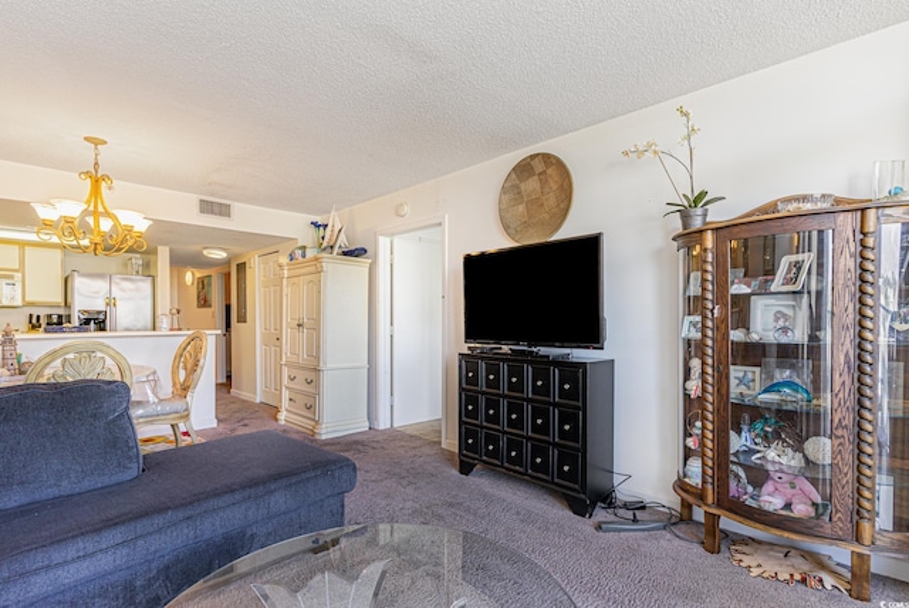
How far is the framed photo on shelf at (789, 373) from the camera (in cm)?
206.6
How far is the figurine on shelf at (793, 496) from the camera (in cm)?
199.0
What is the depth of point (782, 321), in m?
2.088
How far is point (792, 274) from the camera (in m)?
2.029
